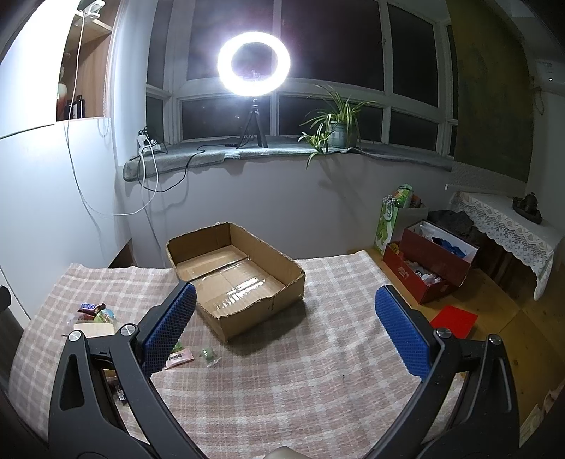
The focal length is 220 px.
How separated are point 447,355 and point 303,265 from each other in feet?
1.31

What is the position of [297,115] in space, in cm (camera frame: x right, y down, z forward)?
(9.1, -73.5, 136.0)

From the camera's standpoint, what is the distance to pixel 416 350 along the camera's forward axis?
62mm

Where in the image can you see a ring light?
[254, 63]

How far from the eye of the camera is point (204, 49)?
1050 millimetres

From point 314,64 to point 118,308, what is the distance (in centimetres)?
163.7

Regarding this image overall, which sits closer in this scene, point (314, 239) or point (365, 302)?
point (365, 302)

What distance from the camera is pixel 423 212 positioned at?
0.80 meters

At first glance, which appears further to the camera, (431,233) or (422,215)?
(422,215)

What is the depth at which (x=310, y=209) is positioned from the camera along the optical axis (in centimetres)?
82.9

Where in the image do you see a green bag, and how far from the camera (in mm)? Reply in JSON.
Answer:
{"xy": [392, 219], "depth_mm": 808}

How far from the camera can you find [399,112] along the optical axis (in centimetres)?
141.9

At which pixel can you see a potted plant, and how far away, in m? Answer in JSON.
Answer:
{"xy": [335, 123], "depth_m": 0.681}

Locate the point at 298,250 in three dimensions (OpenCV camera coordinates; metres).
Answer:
(0.061, 0.114, 0.896)

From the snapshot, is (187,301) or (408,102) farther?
(408,102)

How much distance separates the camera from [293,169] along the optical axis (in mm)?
757

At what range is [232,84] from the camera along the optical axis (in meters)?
0.65

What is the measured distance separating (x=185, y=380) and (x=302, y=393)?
0.15m

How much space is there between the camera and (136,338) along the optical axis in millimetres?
58

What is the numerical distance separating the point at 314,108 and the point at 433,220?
41.52 inches
